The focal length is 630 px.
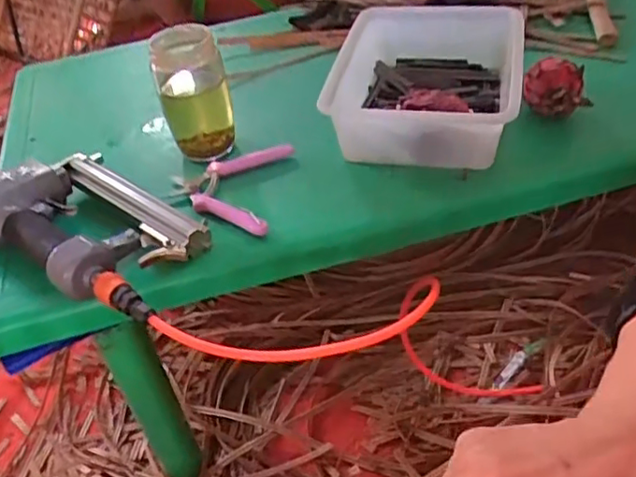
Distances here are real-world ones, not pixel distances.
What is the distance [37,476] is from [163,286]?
59.0 centimetres

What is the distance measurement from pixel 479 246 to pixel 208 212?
2.438 ft

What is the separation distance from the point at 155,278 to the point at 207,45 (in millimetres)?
255

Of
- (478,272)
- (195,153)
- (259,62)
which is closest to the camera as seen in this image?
(195,153)

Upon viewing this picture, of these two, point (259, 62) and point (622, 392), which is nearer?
point (622, 392)

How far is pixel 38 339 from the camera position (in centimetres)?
59.6

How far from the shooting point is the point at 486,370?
1.111 meters

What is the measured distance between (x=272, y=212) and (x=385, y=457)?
52.1cm

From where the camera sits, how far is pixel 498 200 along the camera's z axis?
0.666 m

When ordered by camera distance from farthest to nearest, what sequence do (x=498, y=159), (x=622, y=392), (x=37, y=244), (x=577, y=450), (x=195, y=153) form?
(x=195, y=153) > (x=498, y=159) > (x=37, y=244) > (x=622, y=392) > (x=577, y=450)

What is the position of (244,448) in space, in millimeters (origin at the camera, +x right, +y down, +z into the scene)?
(-115, 328, 983)

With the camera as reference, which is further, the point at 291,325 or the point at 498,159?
the point at 291,325

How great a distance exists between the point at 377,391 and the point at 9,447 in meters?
0.622

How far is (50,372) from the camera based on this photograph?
1154 millimetres

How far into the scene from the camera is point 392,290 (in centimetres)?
121.6

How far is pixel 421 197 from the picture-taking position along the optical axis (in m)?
0.668

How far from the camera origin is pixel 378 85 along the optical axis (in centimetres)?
87.1

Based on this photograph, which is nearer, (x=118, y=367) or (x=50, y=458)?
(x=118, y=367)

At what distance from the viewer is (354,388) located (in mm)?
1095

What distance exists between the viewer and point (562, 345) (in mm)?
1096

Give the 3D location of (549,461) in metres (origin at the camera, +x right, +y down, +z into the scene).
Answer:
(0.076, 0.074, 0.208)

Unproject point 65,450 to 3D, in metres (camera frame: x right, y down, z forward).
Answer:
(-0.413, 0.347, 1.029)

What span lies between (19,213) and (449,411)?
0.704 meters
